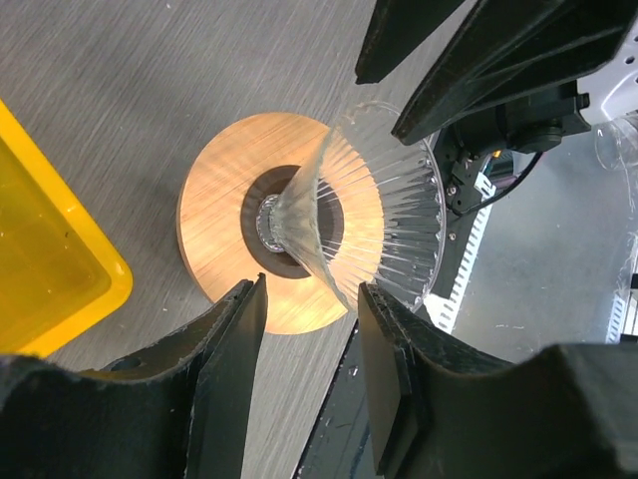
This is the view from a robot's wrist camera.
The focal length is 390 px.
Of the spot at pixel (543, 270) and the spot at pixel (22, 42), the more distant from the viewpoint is the spot at pixel (543, 270).
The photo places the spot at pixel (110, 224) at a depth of 29.3 centimetres.
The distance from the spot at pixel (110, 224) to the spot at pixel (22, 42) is 13.7 centimetres.
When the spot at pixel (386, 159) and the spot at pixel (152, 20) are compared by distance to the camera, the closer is the spot at pixel (386, 159).
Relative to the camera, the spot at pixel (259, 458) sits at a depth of 34.1 centimetres.
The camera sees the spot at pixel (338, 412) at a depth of 38.1 centimetres.
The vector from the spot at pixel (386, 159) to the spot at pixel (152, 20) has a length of 24.7 centimetres.
